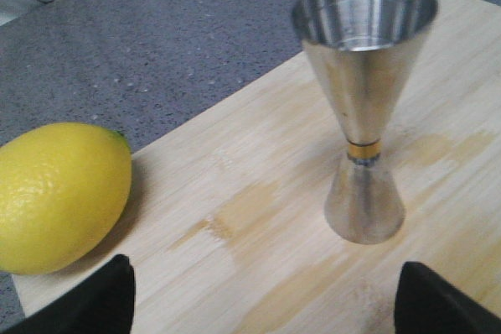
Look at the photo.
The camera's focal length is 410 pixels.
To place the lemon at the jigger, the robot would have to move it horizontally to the right in the image.
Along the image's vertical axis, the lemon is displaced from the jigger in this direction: down.
